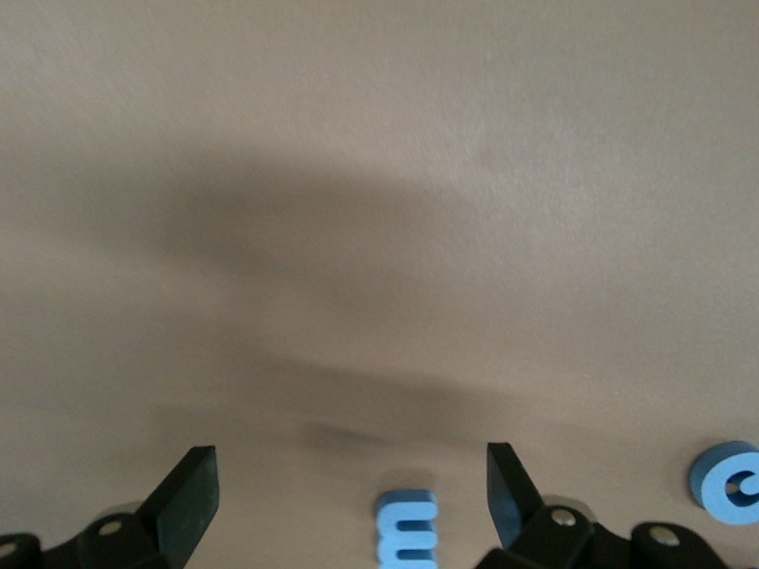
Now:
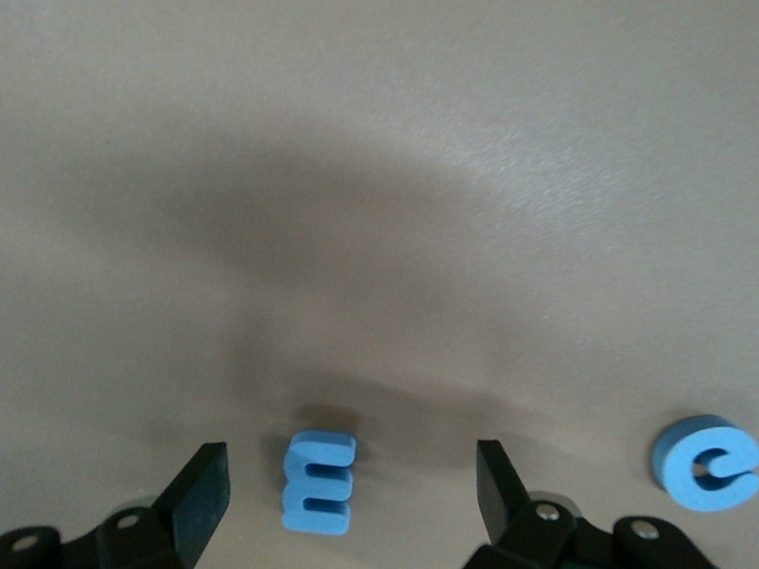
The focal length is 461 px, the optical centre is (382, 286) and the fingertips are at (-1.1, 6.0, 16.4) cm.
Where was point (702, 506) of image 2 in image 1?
[738, 520]
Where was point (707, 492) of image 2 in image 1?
[740, 508]
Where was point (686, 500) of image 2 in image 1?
[722, 516]
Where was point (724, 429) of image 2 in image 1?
[751, 454]
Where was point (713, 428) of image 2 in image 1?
[740, 454]
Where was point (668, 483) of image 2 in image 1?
[706, 502]
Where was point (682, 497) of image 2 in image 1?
[719, 513]
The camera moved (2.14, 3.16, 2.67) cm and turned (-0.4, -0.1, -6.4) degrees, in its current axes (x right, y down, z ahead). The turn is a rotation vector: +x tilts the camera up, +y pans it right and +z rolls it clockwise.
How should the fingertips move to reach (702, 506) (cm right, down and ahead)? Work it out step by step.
In image 1: (738, 520)
Lens distortion: small
Without the rotation = (738, 520) rotated by (0.4, 0.1, 6.4) degrees = (710, 554)
Parallax in y = 554 - 506 = 48 px
Pixels from centre = 554 - 286 = 268 px
Depth = (focal length × move down - pixels from centre × move ahead) / parallax = (461 × 3.16 - 268 × 2.67) / 48 = (1456.76 - 715.56) / 48 = 741.2 / 48 = 15.4 cm
Right of the camera ≈ 10.8 cm
Down from the camera ≈ 7.5 cm
Offset = (right, down, depth) - fingertips = (10.8, 7.5, 15.4) - (-1.1, 6.0, 16.4) = (11.9, 1.5, -1.0) cm
Between the fingers? no
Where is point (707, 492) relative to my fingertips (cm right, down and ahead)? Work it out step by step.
In image 1: (740, 508)
Lens distortion: small
Without the rotation = (740, 508) rotated by (0.4, 0.1, 6.4) degrees = (713, 543)
Parallax in y = 543 - 492 = 51 px
Pixels from centre = 543 - 286 = 257 px
Depth = (focal length × move down - pixels from centre × move ahead) / parallax = (461 × 3.16 - 257 × 2.67) / 51 = (1456.76 - 686.19) / 51 = 770.57 / 51 = 15.1 cm
Right of the camera ≈ 10.8 cm
Down from the camera ≈ 6.9 cm
Offset = (right, down, depth) - fingertips = (10.8, 6.9, 15.1) - (-1.1, 6.0, 16.4) = (11.9, 0.9, -1.3) cm
Between the fingers? no
